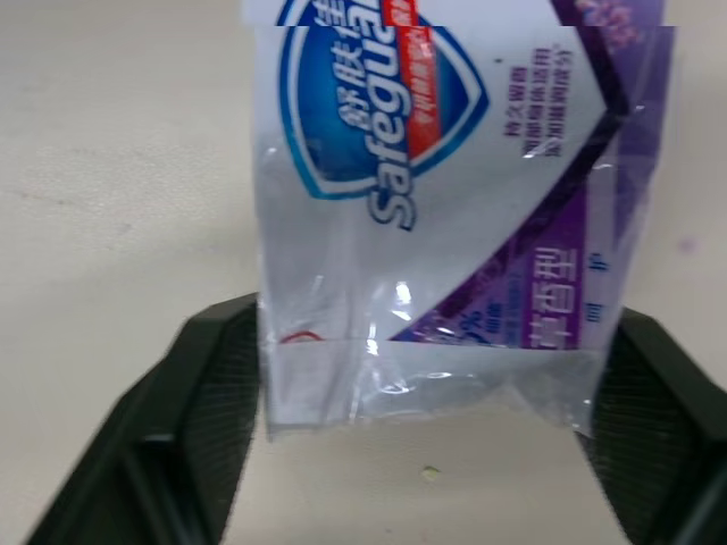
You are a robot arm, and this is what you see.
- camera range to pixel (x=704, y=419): 0.060 meters
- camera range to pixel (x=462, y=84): 0.069 meters
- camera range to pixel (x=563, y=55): 0.067 meters
